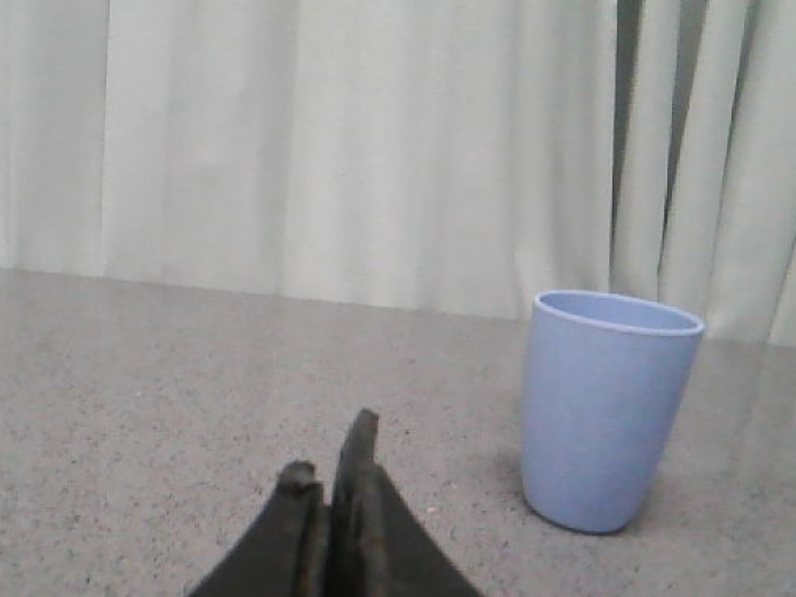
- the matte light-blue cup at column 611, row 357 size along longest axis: 4.9 in
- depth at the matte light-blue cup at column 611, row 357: 13.5 in
